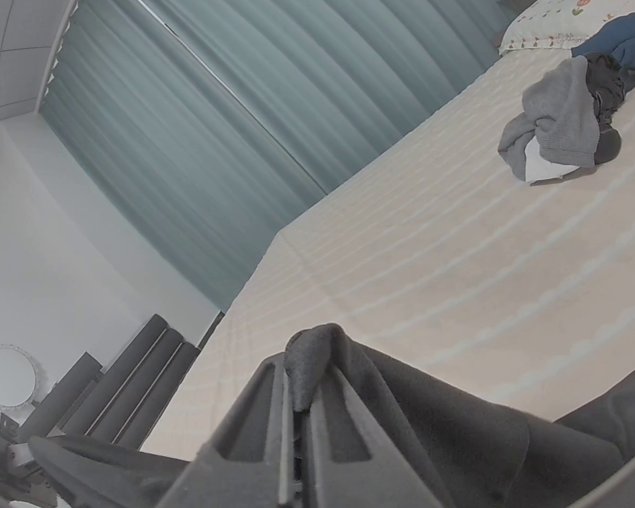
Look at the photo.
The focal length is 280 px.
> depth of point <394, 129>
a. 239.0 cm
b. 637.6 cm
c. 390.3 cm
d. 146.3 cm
d.
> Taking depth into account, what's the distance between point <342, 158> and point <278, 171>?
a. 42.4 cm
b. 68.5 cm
a.
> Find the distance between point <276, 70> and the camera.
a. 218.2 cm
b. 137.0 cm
b.
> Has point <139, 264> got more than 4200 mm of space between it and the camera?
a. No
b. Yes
a.
